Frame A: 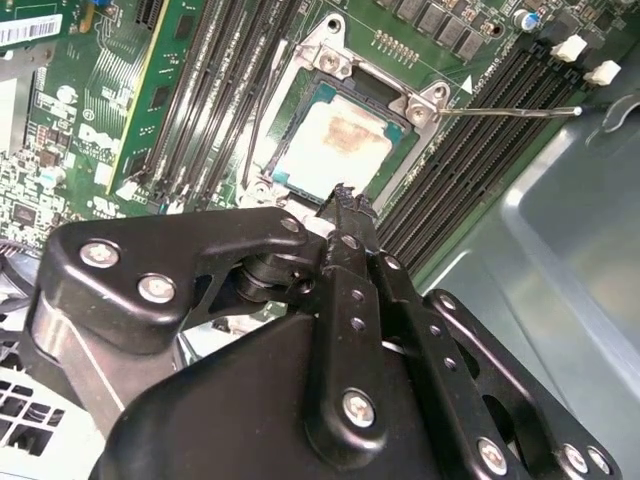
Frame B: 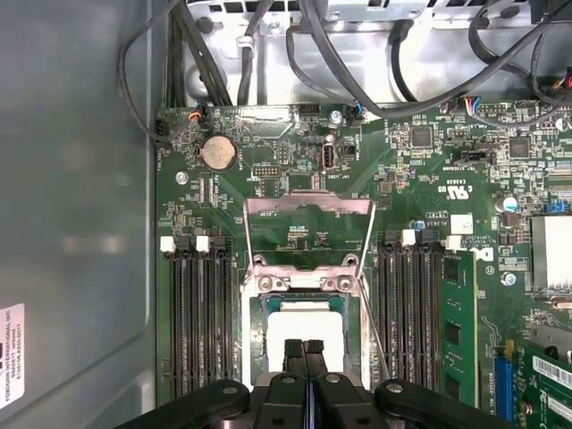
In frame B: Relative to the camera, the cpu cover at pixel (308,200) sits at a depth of 21.2 cm.
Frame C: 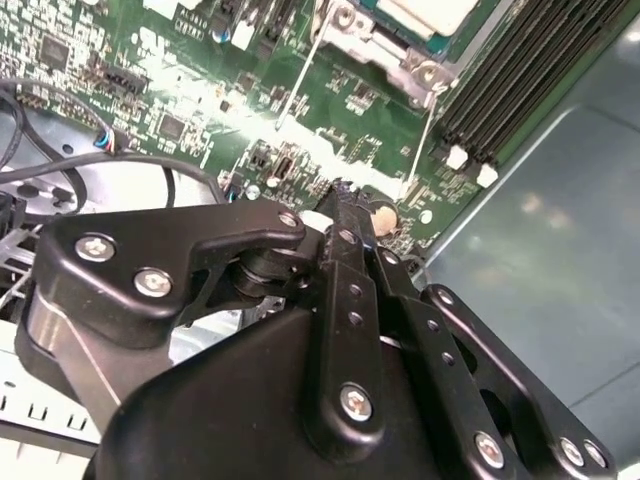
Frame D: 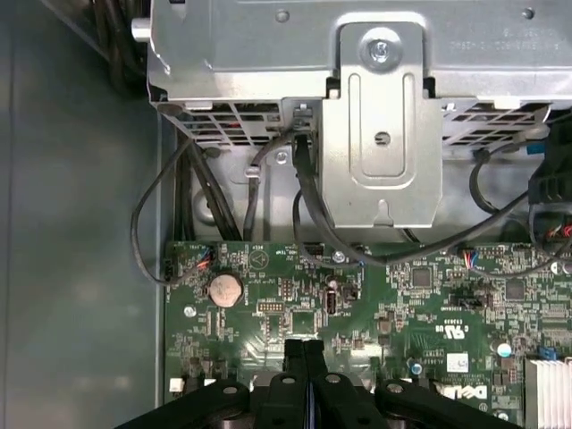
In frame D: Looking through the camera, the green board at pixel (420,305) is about 22.1 cm away.
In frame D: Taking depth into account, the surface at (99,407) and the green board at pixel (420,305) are 18.2 cm apart.
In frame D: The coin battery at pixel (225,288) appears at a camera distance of 21.9 cm.
